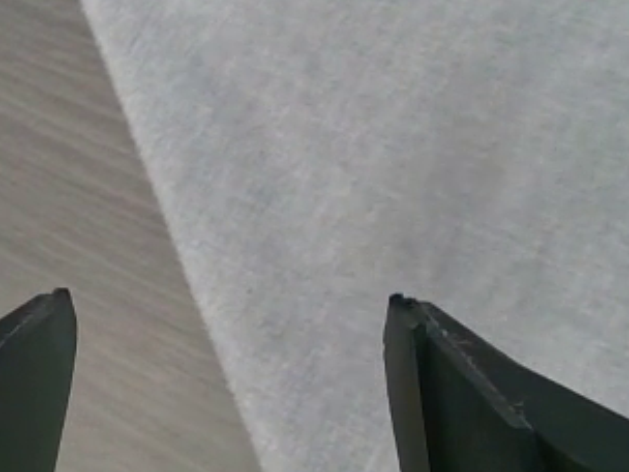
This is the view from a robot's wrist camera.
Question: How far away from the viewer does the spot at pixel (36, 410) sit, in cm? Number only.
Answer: 12.0

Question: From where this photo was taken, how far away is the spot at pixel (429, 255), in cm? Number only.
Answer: 30.4

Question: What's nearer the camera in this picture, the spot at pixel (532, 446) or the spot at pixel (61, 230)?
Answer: spot at pixel (532, 446)

